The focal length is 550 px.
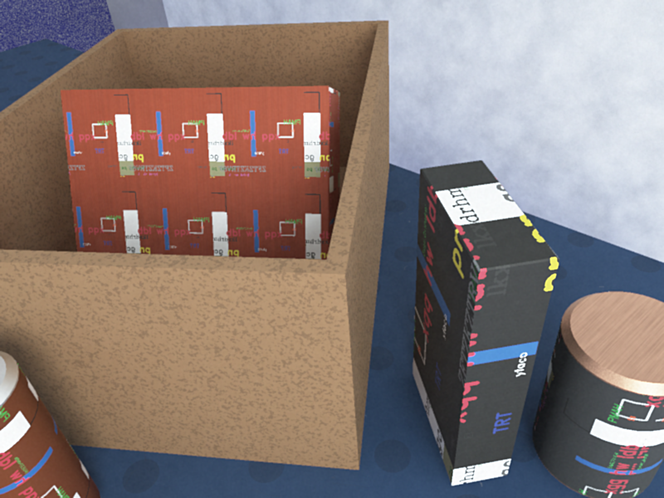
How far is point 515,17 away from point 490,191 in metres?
0.62

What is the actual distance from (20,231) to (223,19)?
0.95 meters

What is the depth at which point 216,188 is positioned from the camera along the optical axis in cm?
42.9

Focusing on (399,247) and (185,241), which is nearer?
(185,241)

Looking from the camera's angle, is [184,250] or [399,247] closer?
[184,250]

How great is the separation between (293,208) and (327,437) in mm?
172

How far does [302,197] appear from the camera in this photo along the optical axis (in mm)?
420

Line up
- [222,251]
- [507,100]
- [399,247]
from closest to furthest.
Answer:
[222,251] < [399,247] < [507,100]

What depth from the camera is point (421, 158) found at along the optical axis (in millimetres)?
1056

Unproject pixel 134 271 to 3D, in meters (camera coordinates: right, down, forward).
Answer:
(-0.098, 0.011, 0.272)

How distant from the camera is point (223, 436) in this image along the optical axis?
0.35 metres

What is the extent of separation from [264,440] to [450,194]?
19.6cm

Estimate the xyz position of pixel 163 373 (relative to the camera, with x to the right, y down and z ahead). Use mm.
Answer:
(-99, 73, 321)

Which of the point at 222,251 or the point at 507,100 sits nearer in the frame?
the point at 222,251

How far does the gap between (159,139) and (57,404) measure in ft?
0.67

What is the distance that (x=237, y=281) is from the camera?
267 millimetres

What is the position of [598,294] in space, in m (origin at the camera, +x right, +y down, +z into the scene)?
(0.155, 0.026, 0.317)

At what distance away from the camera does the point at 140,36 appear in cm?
59.9

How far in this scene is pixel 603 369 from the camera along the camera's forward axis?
276mm

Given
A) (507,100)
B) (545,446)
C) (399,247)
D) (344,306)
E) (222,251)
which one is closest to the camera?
(344,306)

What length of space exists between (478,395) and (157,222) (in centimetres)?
28.4

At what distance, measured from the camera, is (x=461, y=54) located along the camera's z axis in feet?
2.90

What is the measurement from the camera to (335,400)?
0.32 m
